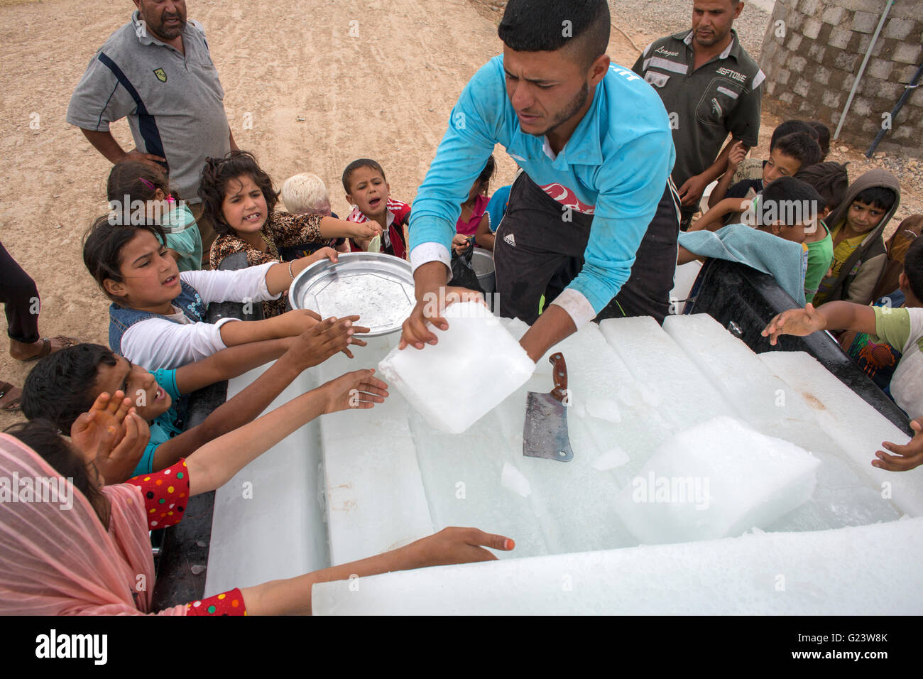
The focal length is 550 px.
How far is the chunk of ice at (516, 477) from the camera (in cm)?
153.1
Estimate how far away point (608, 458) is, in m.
1.60
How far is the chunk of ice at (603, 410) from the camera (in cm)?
173.8
